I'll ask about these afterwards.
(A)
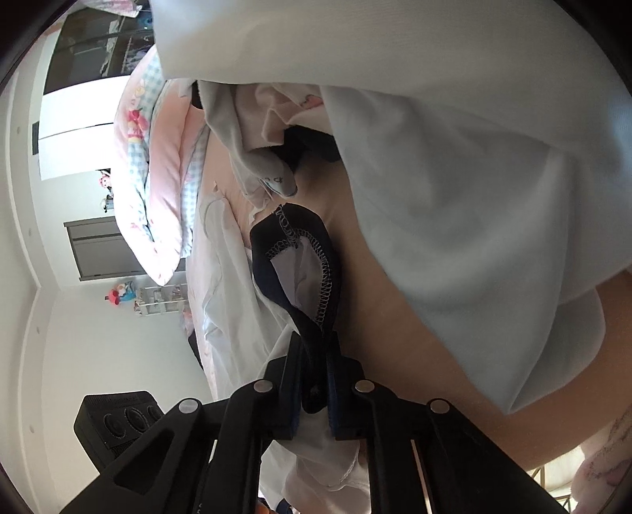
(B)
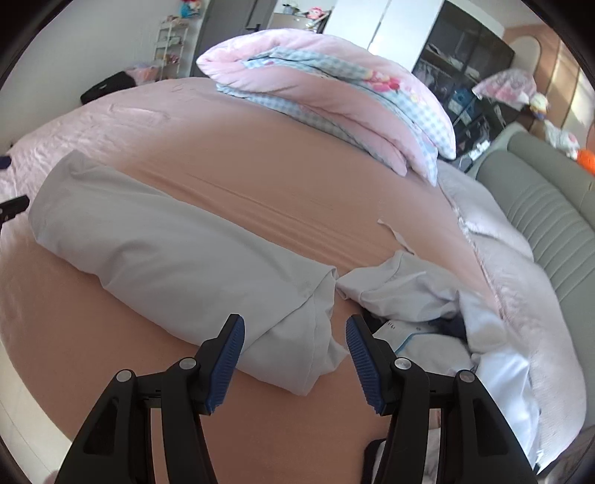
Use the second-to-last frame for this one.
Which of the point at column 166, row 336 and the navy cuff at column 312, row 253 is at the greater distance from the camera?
the point at column 166, row 336

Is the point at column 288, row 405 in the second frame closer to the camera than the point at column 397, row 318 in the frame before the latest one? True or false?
false

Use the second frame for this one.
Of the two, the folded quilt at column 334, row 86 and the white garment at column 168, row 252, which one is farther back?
the folded quilt

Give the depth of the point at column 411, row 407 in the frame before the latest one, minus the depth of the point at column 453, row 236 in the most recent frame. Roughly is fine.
-409 millimetres

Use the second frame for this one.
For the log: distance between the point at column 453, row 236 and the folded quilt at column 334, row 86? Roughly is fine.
around 543 millimetres

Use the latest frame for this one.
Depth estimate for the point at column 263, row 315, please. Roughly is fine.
around 155 millimetres

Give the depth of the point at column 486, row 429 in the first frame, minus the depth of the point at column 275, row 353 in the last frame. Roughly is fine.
-79 millimetres

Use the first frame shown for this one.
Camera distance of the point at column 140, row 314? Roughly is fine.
around 2263 millimetres

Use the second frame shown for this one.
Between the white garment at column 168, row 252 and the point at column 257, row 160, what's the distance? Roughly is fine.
around 313 millimetres

